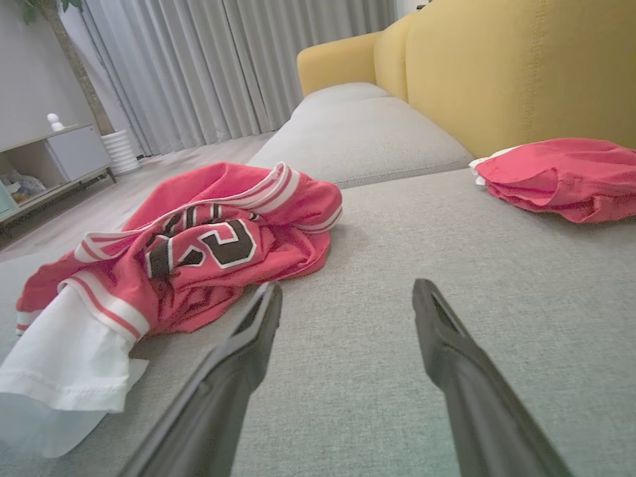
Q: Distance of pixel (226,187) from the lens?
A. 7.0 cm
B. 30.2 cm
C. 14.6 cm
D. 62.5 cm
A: B
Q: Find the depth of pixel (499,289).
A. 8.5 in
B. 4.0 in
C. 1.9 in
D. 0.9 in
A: A
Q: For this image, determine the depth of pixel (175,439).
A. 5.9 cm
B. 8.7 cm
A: A
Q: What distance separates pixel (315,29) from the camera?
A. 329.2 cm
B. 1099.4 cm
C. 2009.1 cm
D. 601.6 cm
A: A
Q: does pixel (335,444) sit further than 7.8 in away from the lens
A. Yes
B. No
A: B
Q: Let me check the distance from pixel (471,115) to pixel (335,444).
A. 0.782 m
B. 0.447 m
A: A
